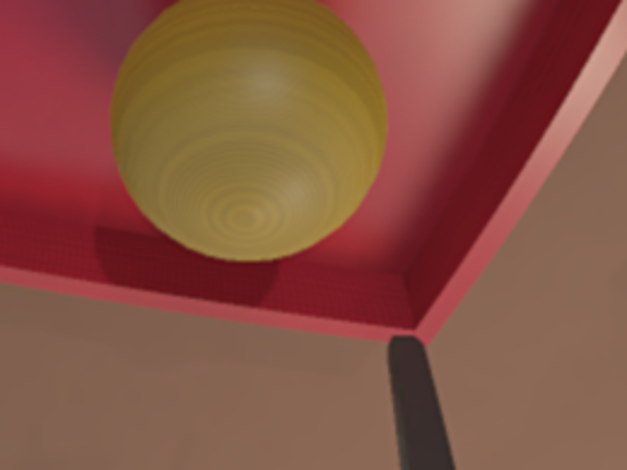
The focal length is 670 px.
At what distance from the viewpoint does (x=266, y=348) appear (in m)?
0.251

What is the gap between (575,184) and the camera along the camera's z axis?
7.74 inches

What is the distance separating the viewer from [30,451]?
0.319 meters

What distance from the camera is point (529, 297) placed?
9.33 inches

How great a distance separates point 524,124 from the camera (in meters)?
0.160

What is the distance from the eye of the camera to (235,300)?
19.2 centimetres

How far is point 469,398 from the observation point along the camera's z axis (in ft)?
0.950

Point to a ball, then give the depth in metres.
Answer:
[247,121], 0.107 metres

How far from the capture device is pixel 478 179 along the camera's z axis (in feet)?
0.591
